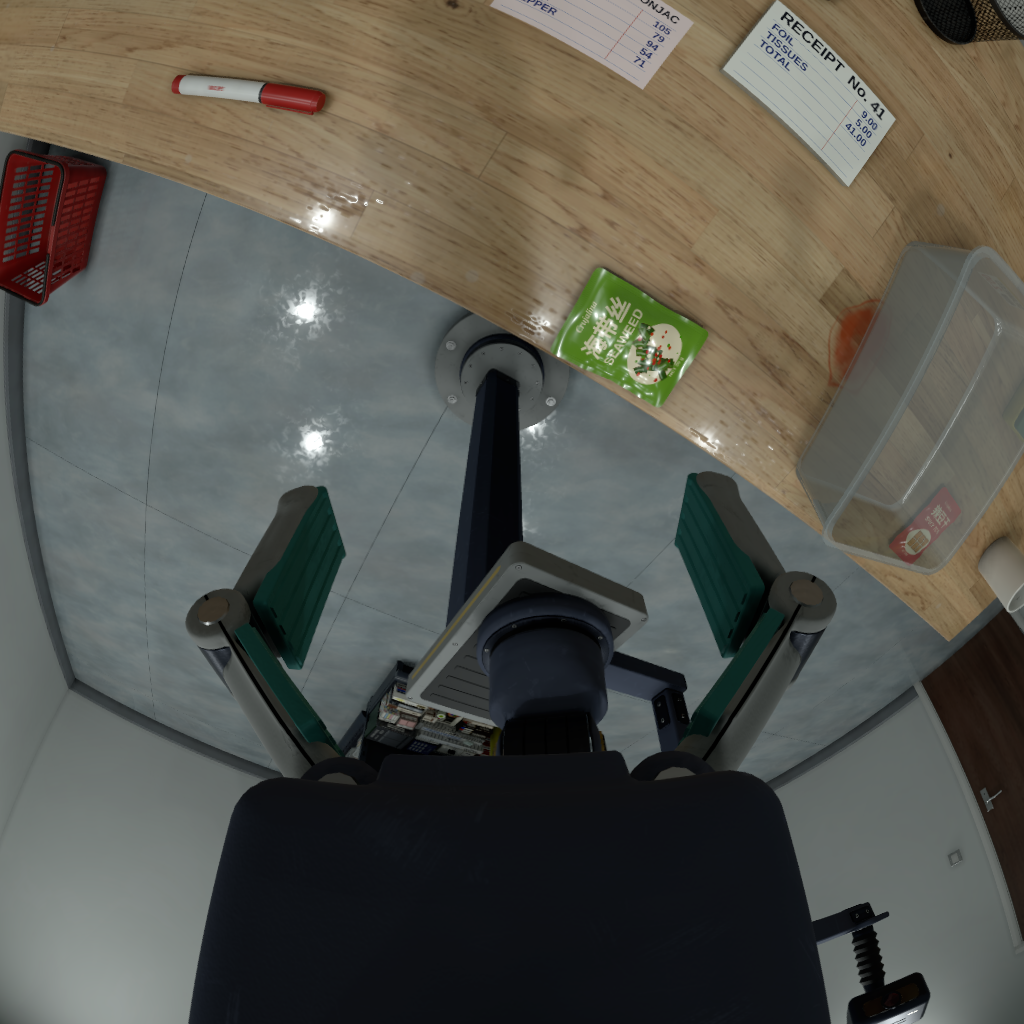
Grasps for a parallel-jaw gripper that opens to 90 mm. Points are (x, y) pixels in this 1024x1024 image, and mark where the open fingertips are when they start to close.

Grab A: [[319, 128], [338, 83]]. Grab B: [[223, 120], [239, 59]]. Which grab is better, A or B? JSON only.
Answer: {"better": "B", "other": "slips"}

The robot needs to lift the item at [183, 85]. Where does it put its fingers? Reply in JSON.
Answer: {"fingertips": [[240, 113], [255, 69]]}

